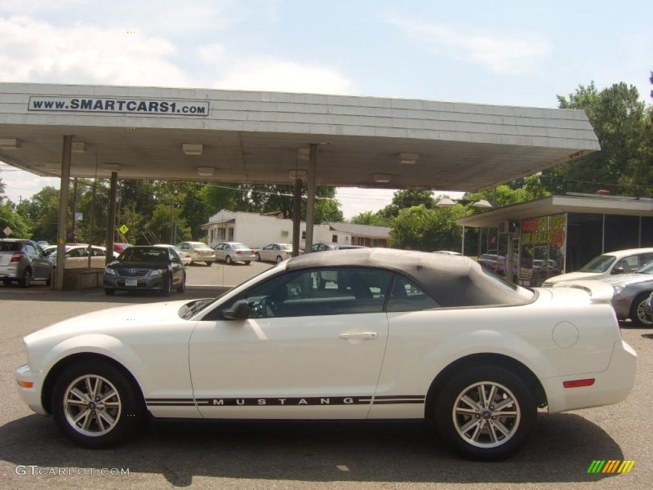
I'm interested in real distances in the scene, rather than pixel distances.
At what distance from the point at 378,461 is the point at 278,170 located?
2054 centimetres

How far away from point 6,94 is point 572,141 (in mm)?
14761

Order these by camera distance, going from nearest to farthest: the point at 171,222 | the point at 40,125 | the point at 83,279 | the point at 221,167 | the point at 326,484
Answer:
the point at 326,484 < the point at 40,125 < the point at 83,279 < the point at 221,167 < the point at 171,222

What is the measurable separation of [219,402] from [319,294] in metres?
1.10

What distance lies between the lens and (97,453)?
434 centimetres

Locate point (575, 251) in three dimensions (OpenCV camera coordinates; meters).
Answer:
(8.86, 0.22, 20.61)

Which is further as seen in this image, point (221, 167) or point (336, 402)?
point (221, 167)

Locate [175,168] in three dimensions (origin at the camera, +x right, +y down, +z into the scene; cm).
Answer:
(-637, -322, 2447)

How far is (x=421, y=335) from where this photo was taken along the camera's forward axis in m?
4.27

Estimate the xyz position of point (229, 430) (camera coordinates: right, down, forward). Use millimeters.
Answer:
(-830, 1586, 4945)

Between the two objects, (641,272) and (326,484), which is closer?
(326,484)

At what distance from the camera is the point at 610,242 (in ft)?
67.3

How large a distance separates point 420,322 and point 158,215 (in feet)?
178

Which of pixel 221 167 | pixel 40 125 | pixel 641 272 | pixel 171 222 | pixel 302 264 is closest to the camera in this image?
pixel 302 264

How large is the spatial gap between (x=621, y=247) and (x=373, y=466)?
770 inches

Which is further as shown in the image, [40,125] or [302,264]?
[40,125]

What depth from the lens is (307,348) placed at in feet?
14.0

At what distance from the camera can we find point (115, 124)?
1502 centimetres

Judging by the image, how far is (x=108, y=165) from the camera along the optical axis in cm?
2369

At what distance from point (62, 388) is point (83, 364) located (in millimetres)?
243

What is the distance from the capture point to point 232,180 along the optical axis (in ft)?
92.9

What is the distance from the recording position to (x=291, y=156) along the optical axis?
66.4 ft

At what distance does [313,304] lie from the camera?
4473 millimetres
